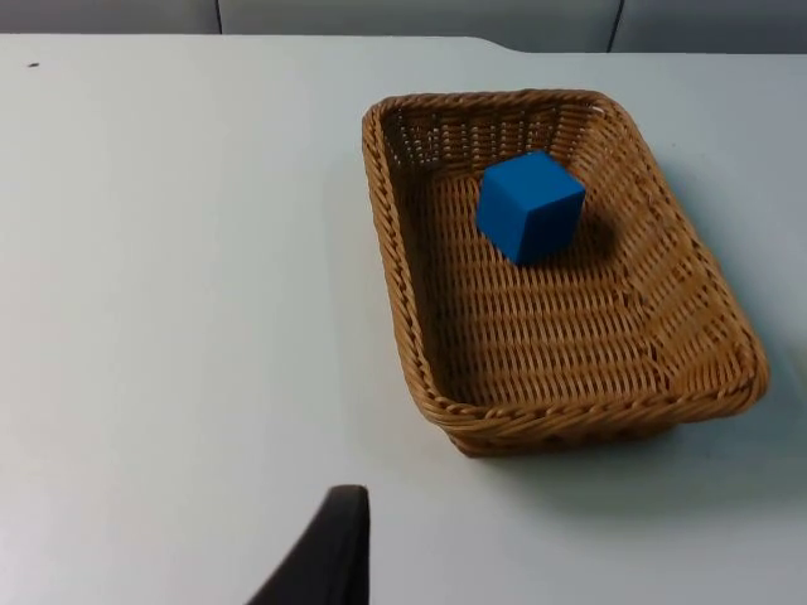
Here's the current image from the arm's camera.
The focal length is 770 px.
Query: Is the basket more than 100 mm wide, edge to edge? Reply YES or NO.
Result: YES
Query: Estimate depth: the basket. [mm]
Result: 474 mm
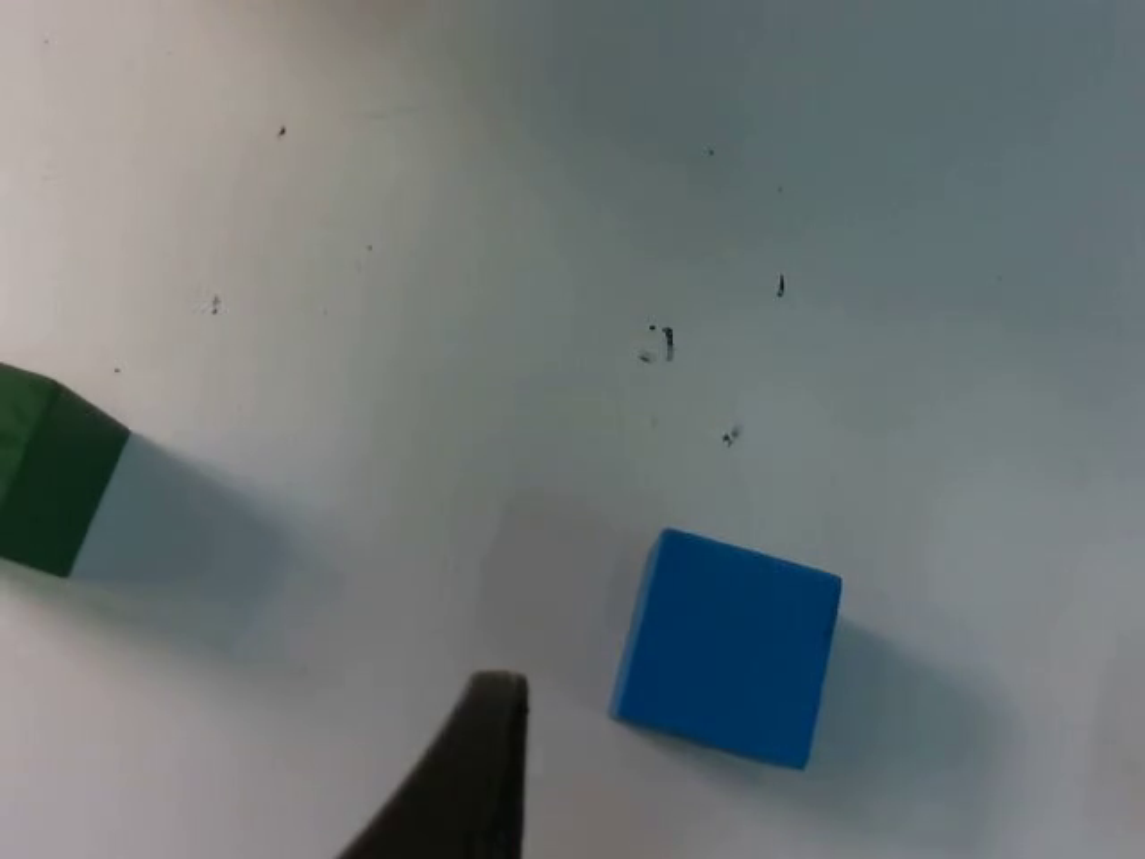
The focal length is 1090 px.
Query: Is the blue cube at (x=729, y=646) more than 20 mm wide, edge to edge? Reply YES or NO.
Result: YES
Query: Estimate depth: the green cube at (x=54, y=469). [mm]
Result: 304 mm
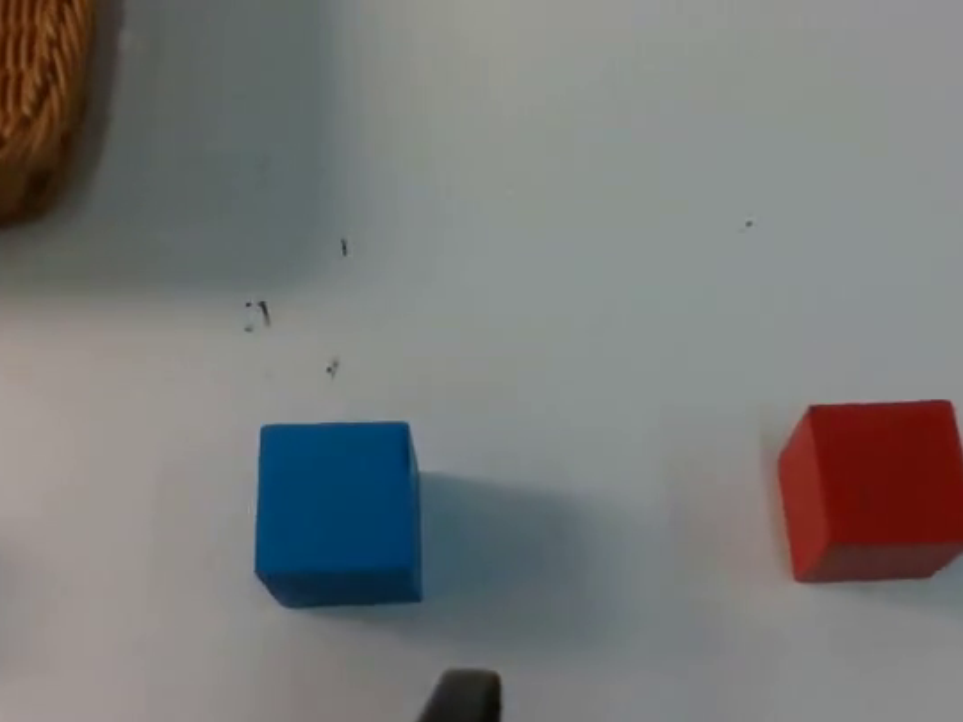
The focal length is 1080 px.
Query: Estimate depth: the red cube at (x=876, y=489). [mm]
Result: 348 mm
